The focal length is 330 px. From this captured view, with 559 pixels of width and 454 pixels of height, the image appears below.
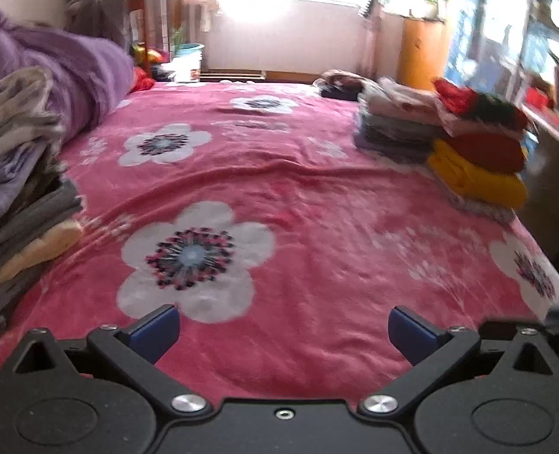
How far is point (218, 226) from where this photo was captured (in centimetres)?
47.0

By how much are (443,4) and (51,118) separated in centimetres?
283.6

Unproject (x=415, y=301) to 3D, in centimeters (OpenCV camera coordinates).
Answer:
(17.1, 9.3, 37.5)

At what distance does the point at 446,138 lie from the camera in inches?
23.88

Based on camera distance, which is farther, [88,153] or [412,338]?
[88,153]

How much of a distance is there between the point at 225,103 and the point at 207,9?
2499mm

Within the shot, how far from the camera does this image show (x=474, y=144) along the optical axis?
1.695 feet

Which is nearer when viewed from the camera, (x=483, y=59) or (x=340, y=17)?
(x=483, y=59)

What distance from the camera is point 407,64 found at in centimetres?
278.6

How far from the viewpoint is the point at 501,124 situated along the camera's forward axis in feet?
1.58

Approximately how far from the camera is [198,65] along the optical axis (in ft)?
8.87

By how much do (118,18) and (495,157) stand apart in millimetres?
1465

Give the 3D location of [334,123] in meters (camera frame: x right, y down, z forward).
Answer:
(0.147, -0.281, 0.836)

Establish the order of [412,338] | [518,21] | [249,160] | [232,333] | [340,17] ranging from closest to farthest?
[412,338] → [232,333] → [249,160] → [518,21] → [340,17]

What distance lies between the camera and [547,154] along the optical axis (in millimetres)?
881

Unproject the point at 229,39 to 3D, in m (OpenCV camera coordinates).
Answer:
(-0.520, -1.944, 2.924)

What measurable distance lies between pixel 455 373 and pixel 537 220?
125.6cm

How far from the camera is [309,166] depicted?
594 mm

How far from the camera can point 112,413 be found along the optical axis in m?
0.05

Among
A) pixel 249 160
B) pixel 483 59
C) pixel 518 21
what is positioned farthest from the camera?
pixel 483 59

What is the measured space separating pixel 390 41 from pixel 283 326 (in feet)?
11.33

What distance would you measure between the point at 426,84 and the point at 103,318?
2.91m
